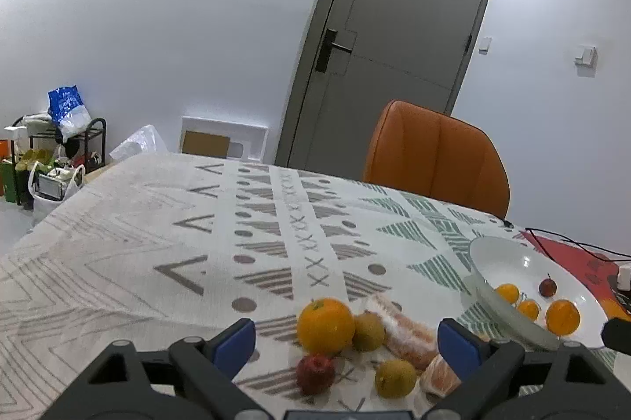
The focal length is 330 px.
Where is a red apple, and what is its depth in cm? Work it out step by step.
Pixel: (315, 374)
Edge pixels: (295, 375), (335, 375)
Apparent size = 335 − 295 = 40 px
Actual size ≈ 2.3 cm
Distance from the camera = focal length × actual size ÷ apparent size = 330 × 2.3 ÷ 40 = 19.0 cm
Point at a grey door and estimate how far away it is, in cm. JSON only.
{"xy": [396, 48], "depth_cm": 147.2}
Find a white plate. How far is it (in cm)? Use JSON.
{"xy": [497, 255], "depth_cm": 39.1}
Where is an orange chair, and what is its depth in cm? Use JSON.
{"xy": [435, 158], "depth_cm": 85.0}
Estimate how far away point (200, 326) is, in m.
0.20
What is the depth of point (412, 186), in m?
0.83
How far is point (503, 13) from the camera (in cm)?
125.1
